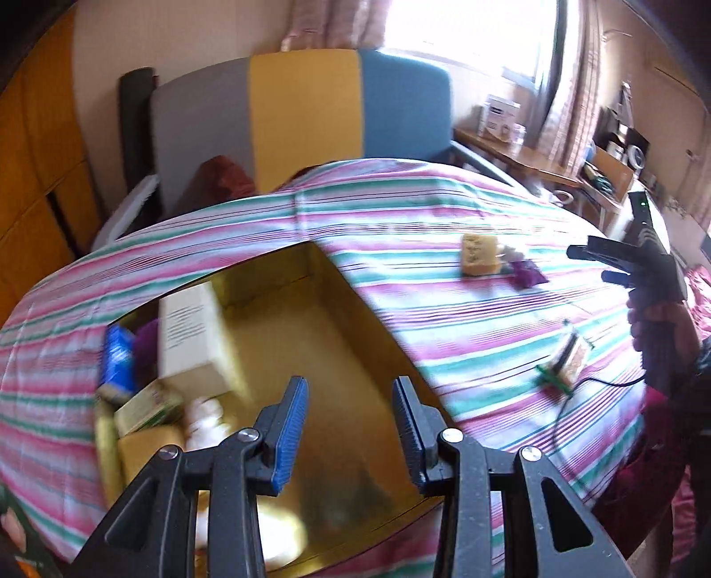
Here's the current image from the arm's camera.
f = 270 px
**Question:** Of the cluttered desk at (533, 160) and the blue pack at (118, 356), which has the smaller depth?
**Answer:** the blue pack

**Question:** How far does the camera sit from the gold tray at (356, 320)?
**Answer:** roughly 27.2 cm

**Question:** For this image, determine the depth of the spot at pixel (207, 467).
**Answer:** roughly 6.4 cm

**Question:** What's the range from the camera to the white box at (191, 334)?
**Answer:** roughly 20.4 cm

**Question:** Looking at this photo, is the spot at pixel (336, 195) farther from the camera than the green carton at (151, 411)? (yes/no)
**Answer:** yes

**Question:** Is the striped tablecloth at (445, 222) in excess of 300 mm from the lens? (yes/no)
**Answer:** yes

